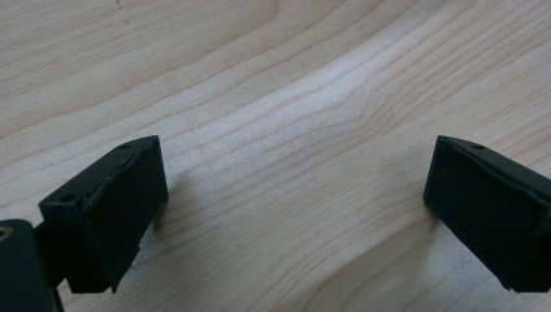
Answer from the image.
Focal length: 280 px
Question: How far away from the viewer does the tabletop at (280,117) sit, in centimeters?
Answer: 11.1 cm or so.

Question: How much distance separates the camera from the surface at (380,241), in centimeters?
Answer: I'd estimate 9.4 cm.

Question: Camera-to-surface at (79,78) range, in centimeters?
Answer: Maybe 11.7 cm.

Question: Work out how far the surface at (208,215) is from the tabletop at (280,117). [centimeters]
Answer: I'd say 4.5 cm.

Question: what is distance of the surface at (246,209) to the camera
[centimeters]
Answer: Somewhere near 9.7 cm.

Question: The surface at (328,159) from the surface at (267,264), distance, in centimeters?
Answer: The distance is about 4.3 cm.

